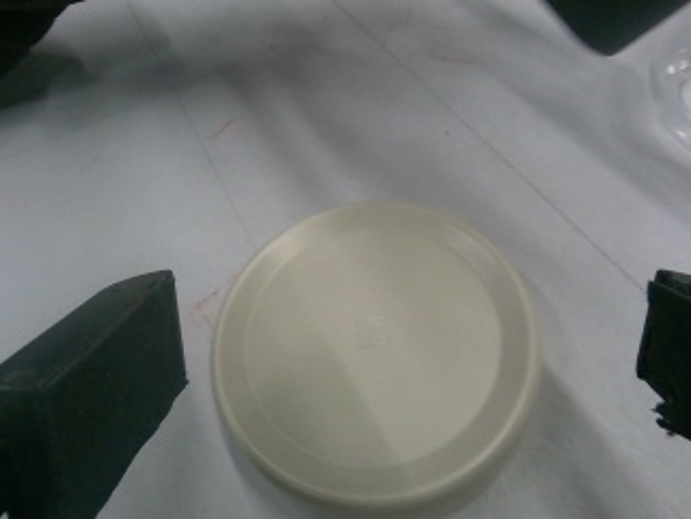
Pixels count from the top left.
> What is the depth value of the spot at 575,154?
0.162m.
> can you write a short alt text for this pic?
a pale round disc with a raised rim lies on a white surface between two dark gripper fingers.
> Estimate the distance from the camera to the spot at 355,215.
0.136m.
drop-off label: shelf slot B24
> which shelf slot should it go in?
it should go in shelf slot B24.
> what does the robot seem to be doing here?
reaching to pick something up
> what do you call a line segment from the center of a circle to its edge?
it's called a radius.
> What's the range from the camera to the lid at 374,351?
0.113m.
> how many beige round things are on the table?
just one
